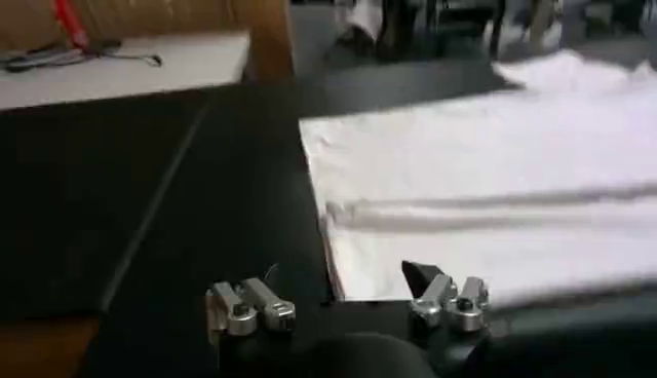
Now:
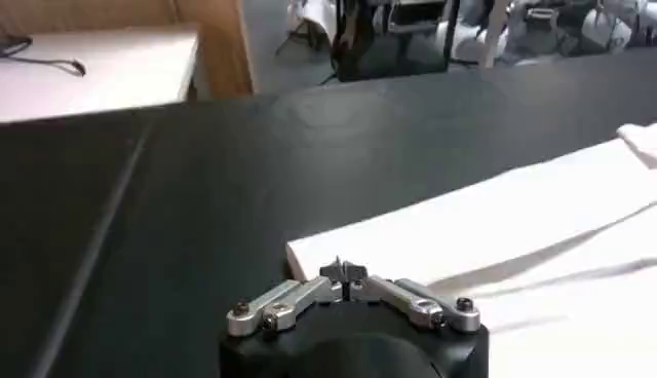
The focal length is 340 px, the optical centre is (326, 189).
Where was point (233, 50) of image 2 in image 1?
[280, 48]
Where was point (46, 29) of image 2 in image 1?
[133, 34]
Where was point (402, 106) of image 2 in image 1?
[416, 83]
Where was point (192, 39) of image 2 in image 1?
[245, 37]
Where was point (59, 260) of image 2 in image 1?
[147, 178]
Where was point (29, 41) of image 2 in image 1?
[119, 43]
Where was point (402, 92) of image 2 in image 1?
[418, 73]
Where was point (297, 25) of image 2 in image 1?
[343, 32]
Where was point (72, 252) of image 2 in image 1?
[155, 174]
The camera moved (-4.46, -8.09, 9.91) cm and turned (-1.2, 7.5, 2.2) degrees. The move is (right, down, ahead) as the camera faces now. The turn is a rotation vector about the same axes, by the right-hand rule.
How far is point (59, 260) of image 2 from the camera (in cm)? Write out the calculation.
Same point in image 1: (147, 178)
Lens distortion: small
Without the rotation = (147, 178) rotated by (1.2, -7.5, -2.2) degrees = (85, 178)
Parallax in y = 178 - 260 = -82 px
Pixels from centre = 178 - 189 = -11 px
Depth = (focal length × move down - pixels from centre × move ahead) / parallax = (340 × (-8.09) - (-11) × 9.91) / (-82) = (-2750.6 - (-109.01)) / (-82) = -2641.59 / (-82) = 32.2 cm
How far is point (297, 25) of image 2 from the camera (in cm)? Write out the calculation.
Same point in image 1: (343, 32)
Lens distortion: small
Without the rotation = (343, 32) rotated by (1.2, -7.5, -2.2) degrees = (292, 23)
Parallax in x = 292 - 297 = -5 px, too small to triangulate
Estimated depth ≈ 367.4 cm
